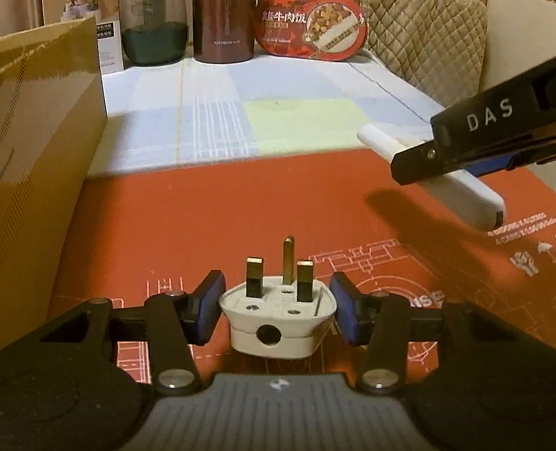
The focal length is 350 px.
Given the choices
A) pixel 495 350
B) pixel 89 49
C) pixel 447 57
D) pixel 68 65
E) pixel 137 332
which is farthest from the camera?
pixel 447 57

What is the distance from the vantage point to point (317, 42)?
0.57 metres

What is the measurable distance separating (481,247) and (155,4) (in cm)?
57.7

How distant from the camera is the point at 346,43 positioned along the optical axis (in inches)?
22.10

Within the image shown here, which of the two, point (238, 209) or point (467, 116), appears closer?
point (467, 116)

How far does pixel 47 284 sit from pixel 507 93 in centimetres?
25.0

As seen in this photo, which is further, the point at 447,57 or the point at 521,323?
the point at 447,57

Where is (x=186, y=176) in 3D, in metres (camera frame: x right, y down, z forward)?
(-0.080, -0.042, 0.294)

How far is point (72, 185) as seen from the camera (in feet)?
0.80

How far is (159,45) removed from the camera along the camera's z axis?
517 mm

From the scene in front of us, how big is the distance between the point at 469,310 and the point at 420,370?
0.319ft

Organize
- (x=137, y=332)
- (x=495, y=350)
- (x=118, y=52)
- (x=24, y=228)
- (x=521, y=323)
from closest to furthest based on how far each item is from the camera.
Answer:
(x=495, y=350) < (x=137, y=332) < (x=24, y=228) < (x=521, y=323) < (x=118, y=52)

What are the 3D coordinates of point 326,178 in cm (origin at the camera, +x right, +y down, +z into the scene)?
(4.2, -4.0, 30.0)

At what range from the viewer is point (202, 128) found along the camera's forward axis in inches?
14.23

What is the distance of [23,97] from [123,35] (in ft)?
1.47

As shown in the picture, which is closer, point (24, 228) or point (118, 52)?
point (24, 228)

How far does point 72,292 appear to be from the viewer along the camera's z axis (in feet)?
0.63

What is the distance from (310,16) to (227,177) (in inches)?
17.11

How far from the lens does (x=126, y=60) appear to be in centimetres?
54.4

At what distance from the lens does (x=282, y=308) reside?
0.424ft

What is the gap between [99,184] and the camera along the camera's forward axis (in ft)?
0.91

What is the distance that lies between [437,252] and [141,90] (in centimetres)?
43.4

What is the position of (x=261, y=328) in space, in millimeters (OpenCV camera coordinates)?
(-6, 38, 124)
